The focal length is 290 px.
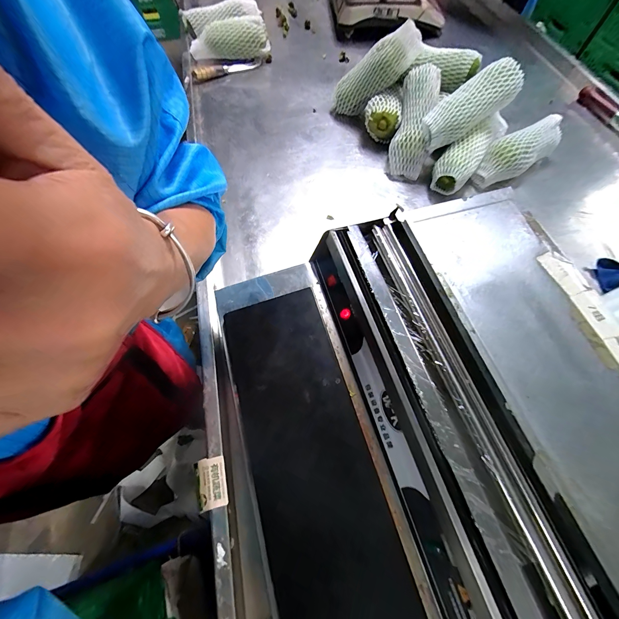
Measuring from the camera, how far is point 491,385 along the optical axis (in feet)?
0.918

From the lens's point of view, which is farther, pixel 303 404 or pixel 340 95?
pixel 340 95

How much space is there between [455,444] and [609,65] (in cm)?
226.6

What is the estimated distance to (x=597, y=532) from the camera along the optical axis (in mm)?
238

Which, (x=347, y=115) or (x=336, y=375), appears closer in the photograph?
(x=336, y=375)

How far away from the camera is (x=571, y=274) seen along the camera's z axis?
1.129ft

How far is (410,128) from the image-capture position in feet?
2.091

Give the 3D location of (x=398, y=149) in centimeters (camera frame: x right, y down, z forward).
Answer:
(19.7, -35.3, 64.4)

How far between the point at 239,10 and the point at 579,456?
1.199 meters

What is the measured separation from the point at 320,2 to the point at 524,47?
2.395ft

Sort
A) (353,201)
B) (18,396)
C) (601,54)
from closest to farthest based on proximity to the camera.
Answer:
(18,396)
(353,201)
(601,54)

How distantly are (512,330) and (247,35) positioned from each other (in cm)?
100.3

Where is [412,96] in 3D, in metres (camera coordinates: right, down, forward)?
(0.225, -0.463, 0.633)

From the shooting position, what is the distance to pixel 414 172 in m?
0.646

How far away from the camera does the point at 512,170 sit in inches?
24.56

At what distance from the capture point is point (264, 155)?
0.687 m

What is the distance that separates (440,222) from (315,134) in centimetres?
50.6

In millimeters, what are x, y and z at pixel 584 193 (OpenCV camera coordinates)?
(613, -259, 648)

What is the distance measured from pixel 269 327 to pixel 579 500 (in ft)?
1.108

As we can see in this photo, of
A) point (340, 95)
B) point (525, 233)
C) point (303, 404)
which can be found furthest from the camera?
point (340, 95)

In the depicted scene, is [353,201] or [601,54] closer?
[353,201]

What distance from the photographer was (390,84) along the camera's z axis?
0.683m

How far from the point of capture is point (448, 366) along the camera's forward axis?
30.1 cm
